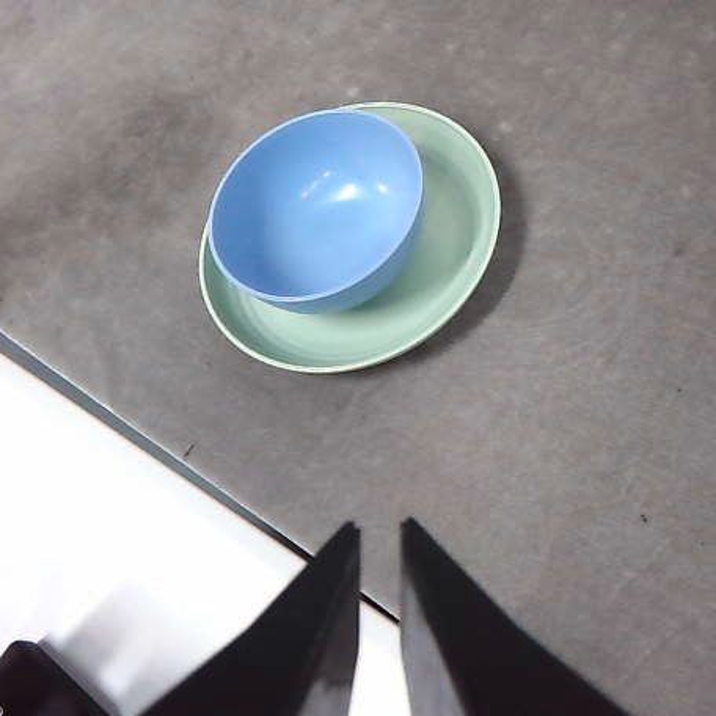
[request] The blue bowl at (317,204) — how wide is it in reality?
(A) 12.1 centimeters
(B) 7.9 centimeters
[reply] (A)
